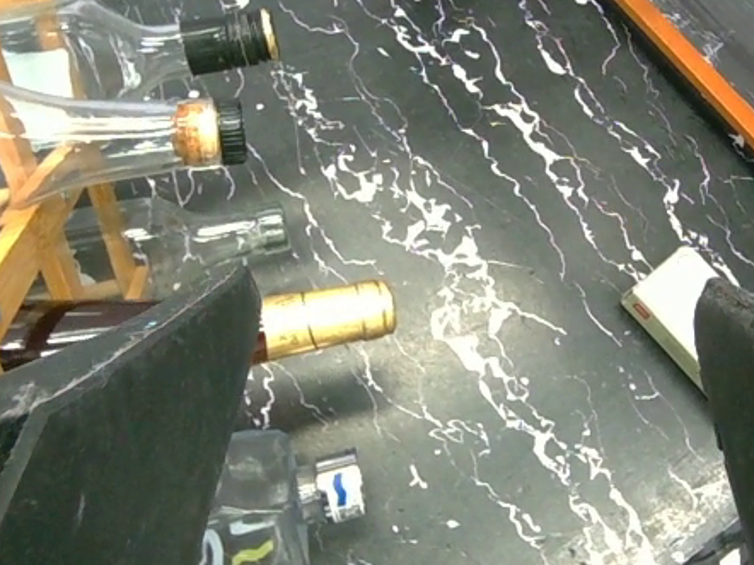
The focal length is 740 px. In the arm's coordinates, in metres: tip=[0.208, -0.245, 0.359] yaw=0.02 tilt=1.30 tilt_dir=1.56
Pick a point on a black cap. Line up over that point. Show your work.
Black cap: pixel (227, 43)
Going straight down, the gripper lands at: (399, 448)
Offset right in the picture ≈ -0.105 m
Offset up in the picture ≈ 0.183 m
Picture right, in the arm's axes = (cos(yaw), sin(yaw)) = (cos(0.02), sin(0.02)) = (1.000, 0.020)
Picture up, in the arm's axes = (-sin(yaw), cos(yaw)) = (-0.020, 1.000)
Move = offset right × picture right + offset up × picture up = -0.105 × (1.000, 0.020) + 0.183 × (-0.020, 1.000) = (-0.109, 0.181) m
Target = tip + move = (0.208, -0.245) + (-0.109, 0.181) = (0.099, -0.064) m
Distance to move = √((-0.109)² + 0.181²) = 0.211 m
Lined up to begin with (within 0.02 m)? 0.211 ≥ 0.02, so no
